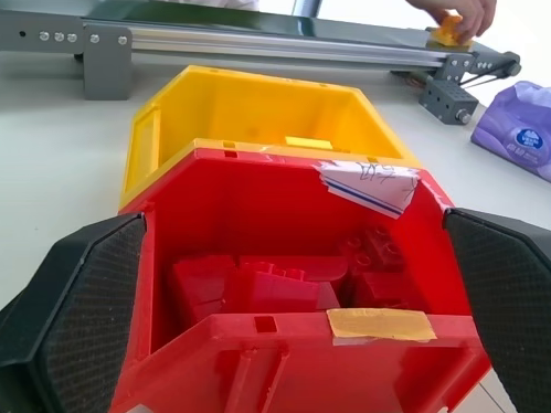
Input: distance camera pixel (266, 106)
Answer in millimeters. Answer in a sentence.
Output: The depth of pixel (266, 106) is 345 millimeters.
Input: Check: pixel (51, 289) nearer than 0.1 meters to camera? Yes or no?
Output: yes
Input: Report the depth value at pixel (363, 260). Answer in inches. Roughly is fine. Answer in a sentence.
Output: Looking through the camera, pixel (363, 260) is about 11 inches away.
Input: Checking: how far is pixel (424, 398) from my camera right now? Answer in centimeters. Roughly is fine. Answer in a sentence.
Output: Pixel (424, 398) has a depth from the camera of 21 centimeters.
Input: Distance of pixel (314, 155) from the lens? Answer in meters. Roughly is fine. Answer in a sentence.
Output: Measured from the camera, pixel (314, 155) is 0.25 meters away.
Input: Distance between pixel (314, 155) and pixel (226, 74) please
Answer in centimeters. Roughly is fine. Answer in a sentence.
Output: The distance from pixel (314, 155) to pixel (226, 74) is 12 centimeters.
